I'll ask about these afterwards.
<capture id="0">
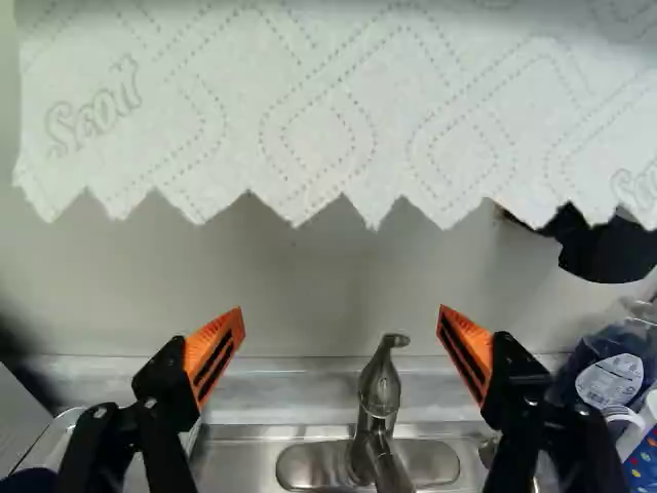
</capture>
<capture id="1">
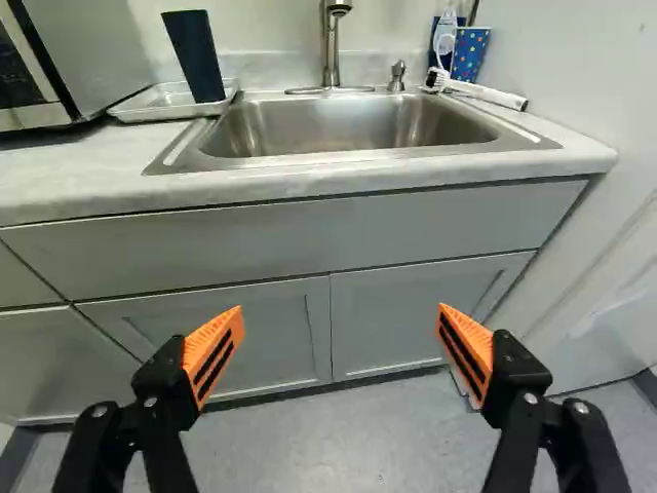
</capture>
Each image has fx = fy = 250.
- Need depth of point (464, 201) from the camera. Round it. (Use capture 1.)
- Close to 37 cm.
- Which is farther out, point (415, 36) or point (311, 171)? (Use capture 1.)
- Point (415, 36) is farther.
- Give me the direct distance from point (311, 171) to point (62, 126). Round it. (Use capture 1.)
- 43 cm
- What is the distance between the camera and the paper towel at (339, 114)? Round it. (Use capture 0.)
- Somewhere near 7 cm.
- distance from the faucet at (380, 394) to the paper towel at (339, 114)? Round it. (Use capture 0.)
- My estimate is 27 cm.
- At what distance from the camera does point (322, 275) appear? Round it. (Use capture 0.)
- Point (322, 275) sits about 32 cm away.
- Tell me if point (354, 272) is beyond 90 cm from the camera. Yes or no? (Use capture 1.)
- no
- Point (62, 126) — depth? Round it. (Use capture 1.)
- The camera is 38 cm from point (62, 126).
